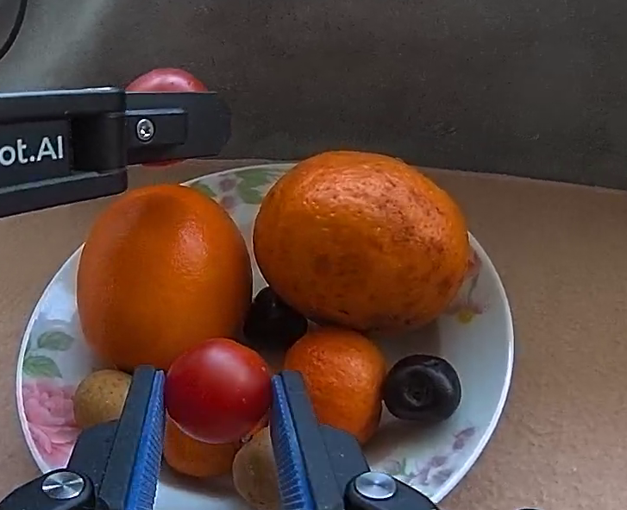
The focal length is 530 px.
**Can you tell me which is farther away, the surface at (480, 195) or the surface at (87, 123)?**
surface at (480, 195)

**I'd like the distance from the camera to the surface at (285, 184). Measure in metres. Number only.**
0.168

**Next, the distance between the surface at (398, 341) and the surface at (285, 184). Measure in metres. Number only.**
0.072

